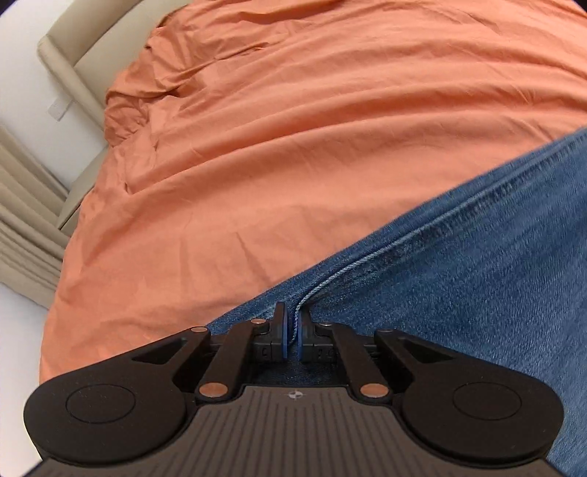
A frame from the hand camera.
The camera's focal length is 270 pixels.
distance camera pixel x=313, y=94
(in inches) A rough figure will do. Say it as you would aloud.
Nine inches
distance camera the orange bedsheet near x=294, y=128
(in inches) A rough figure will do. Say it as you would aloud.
Nine inches
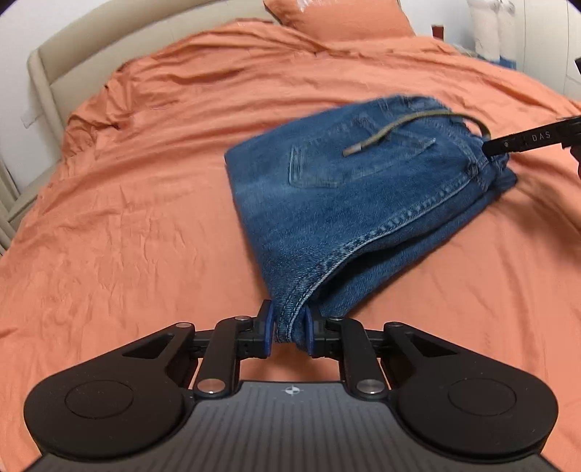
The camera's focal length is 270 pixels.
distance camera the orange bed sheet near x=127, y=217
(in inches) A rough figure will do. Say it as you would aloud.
Thirteen inches
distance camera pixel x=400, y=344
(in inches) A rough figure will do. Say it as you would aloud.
Three inches
